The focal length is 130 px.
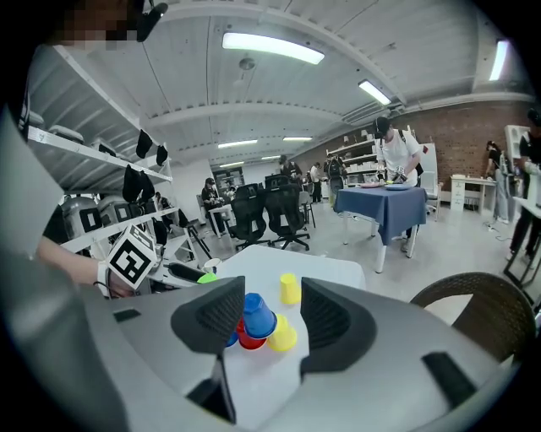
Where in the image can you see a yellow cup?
[283,337]

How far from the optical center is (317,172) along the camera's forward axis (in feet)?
14.637

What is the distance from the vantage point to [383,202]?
2.657 ft

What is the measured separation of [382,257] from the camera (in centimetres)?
96.2

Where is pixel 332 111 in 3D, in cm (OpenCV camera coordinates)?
(175.3, -312.6, 297.8)

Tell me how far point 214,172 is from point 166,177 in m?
4.190

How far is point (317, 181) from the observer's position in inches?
185.12

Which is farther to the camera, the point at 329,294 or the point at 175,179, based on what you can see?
the point at 175,179

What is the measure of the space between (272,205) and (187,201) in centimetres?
466.8

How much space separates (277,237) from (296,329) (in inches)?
85.98

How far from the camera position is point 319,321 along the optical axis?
0.072m

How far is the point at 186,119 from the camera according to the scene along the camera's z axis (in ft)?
6.104

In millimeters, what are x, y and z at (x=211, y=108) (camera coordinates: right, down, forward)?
(-1242, -2156, 1944)

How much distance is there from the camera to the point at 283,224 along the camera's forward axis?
65.02 inches

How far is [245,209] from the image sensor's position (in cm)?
161.8

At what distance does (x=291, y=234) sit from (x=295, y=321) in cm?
141.9

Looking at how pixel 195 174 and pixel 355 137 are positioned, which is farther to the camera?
pixel 195 174

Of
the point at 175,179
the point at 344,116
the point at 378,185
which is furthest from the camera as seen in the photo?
the point at 175,179
